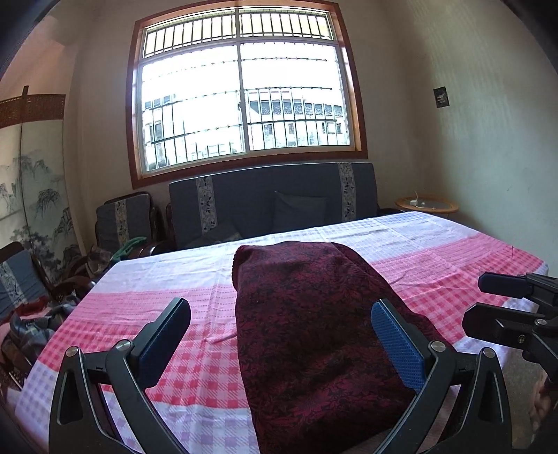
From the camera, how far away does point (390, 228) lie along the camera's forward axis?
27.91 inches

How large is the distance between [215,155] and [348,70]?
4.653ft

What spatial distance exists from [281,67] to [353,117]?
79.1 centimetres

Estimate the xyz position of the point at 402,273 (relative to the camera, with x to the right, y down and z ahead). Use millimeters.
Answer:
(282, 85, 426)

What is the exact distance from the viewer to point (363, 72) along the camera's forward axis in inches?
53.51

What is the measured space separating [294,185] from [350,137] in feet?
2.631

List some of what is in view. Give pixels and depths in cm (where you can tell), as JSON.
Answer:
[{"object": "dark blue sofa", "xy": [269, 204], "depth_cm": 143.6}, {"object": "pink checked bedspread", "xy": [146, 314], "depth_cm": 36.5}, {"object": "folded dark red patterned cloth", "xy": [314, 325]}, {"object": "small round side table", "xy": [425, 204], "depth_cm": 129.2}]

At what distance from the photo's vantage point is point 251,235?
146.0cm

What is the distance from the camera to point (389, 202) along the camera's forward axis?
1696 mm

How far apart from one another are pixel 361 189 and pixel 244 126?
42.16 inches

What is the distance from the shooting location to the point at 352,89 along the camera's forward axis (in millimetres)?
1457

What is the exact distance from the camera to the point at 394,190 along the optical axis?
1.675 meters

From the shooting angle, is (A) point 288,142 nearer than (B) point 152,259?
No

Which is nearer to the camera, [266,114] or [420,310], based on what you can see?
[420,310]

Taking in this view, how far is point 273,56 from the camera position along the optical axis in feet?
4.699

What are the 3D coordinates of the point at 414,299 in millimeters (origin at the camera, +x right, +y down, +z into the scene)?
(254, 118, 334)

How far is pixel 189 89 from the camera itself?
57.44 inches

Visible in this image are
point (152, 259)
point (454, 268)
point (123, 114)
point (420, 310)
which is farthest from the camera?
point (123, 114)
